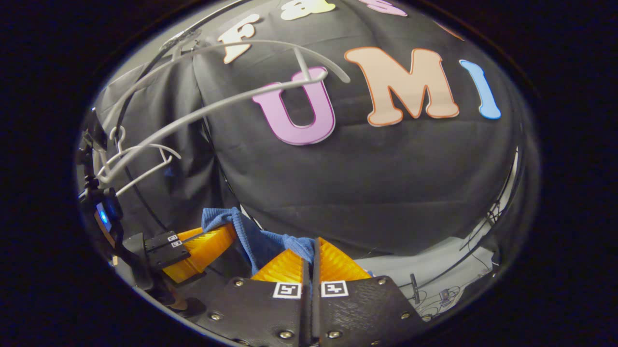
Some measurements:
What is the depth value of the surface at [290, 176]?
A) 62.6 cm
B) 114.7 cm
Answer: A
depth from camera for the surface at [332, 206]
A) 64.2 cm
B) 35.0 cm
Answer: A
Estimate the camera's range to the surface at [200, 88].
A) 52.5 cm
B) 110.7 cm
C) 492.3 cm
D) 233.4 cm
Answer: A
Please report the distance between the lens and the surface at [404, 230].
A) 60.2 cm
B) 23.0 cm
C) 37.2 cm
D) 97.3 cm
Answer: A
